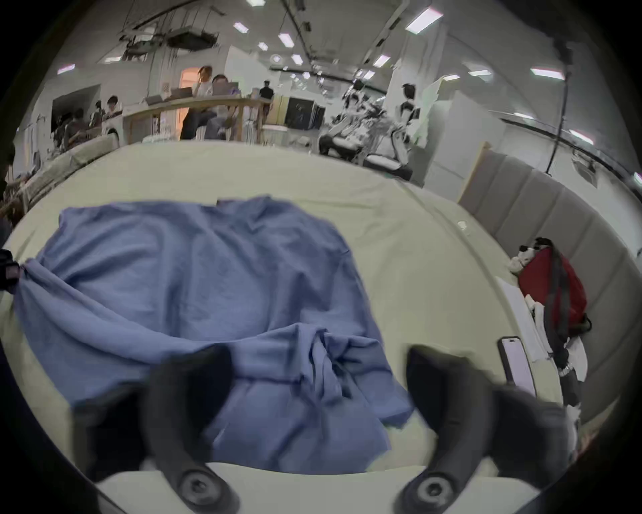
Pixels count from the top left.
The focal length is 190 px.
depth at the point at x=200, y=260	179 mm
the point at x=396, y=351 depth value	164 mm
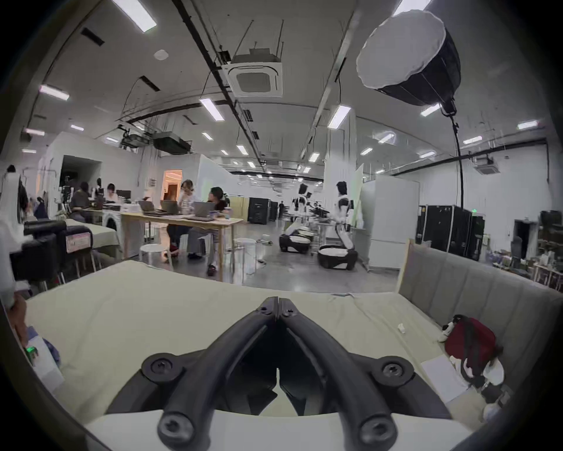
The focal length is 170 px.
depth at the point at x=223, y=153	8123 mm
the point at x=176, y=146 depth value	5392 mm
